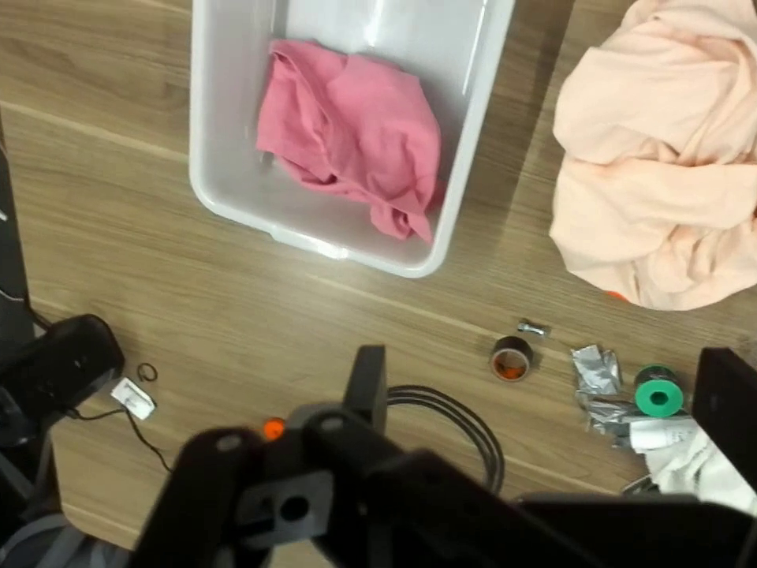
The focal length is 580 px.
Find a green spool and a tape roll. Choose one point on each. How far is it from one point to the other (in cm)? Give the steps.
Green spool: at (658, 391), depth ≈ 64.2 cm
Tape roll: at (511, 358), depth ≈ 68.2 cm
Difference across the image ≈ 16.2 cm
Depth difference = 68.2 - 64.2 = 4.0 cm
Straight-line distance = sqrt(difference across the image^2 + depth difference^2) = sqrt(16.2^2 + 4.0^2) = 16.7 cm
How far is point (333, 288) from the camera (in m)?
0.72
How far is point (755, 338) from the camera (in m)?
0.60
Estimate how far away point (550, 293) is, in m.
0.64
